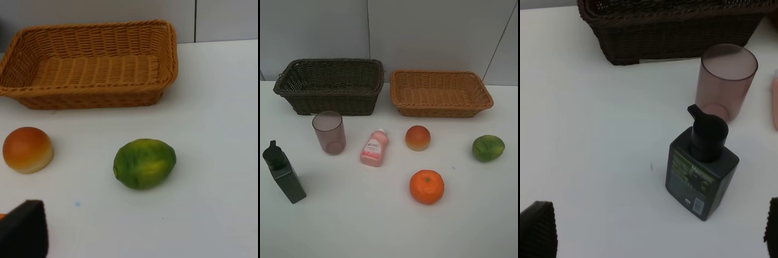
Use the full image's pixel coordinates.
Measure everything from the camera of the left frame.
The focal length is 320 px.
How far should the end effector advance along its axis to be level with the green fruit near (144, 163)? Use cm.

about 25 centimetres

Which way must you shift to be aligned with the green fruit near (144, 163): left or right?

left

Is the target, the red-yellow fruit near (27, 149), left or right of where the fingers are?

left

How far ahead of the fingertips, along the approach axis, is the red-yellow fruit near (27, 149)? Use cm.

about 30 centimetres

